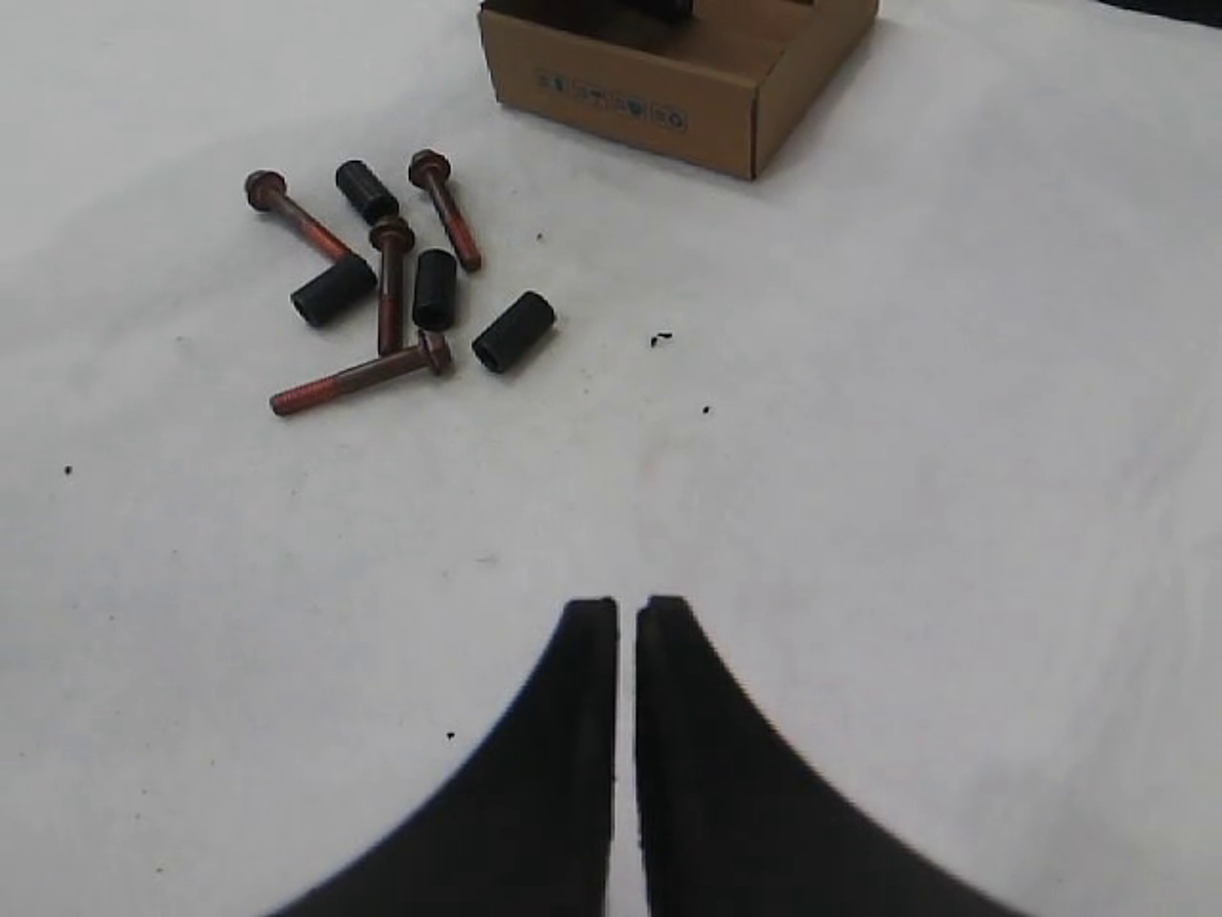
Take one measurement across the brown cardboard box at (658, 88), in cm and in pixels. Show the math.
Actual span ~ 16.1 cm
Edges: (495, 88), (821, 88)
Span in the image = 821 - 495 = 326 px
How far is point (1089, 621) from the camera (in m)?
0.293
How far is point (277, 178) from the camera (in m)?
0.441
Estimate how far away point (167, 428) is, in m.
0.376
